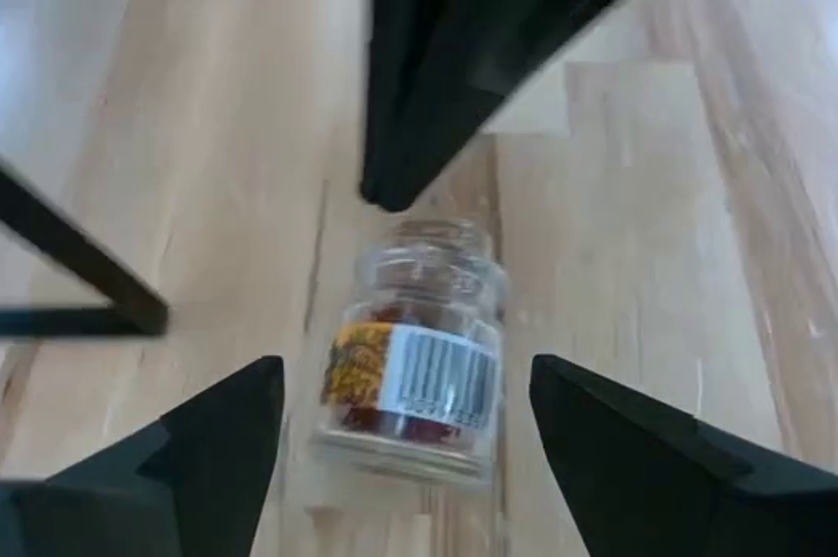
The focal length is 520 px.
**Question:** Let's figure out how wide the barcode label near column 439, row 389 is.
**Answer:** approximately 1.8 centimetres

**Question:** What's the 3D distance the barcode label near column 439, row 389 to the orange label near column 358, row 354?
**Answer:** approximately 1.8 centimetres

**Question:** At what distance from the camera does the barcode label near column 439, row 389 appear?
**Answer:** approximately 10.4 centimetres

